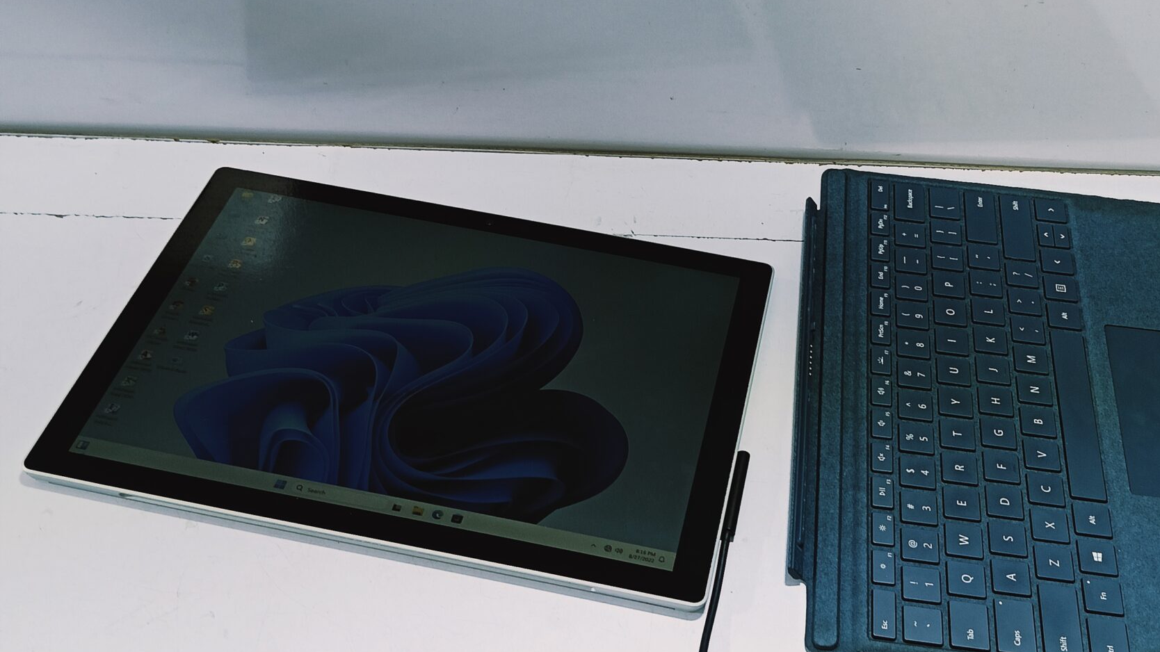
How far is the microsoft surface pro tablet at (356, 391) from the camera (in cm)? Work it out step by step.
Edge pixels: (107, 332), (736, 459)
Actual span ~ 29.5 cm
Span in the image = sqrt((736 - 107)**2 + (459 - 332)**2) = 642 px
Focal length ~ 1390 px
Depth = focal length * actual span / span in the image = 1390 * 29.5 / 642 = 63.9 cm
